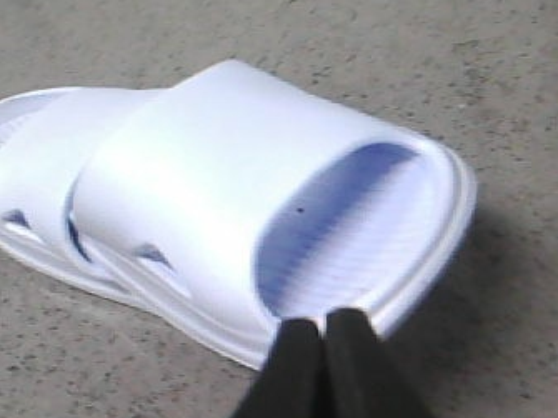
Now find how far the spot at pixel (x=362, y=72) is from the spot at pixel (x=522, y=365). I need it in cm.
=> 18.7 cm
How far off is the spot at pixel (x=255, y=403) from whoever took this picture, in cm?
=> 9.0 cm
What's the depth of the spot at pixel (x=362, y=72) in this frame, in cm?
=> 41.3 cm
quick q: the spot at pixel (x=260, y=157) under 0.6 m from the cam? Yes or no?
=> yes
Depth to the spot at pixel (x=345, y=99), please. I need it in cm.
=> 40.4 cm
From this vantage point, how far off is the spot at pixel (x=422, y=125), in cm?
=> 37.3 cm
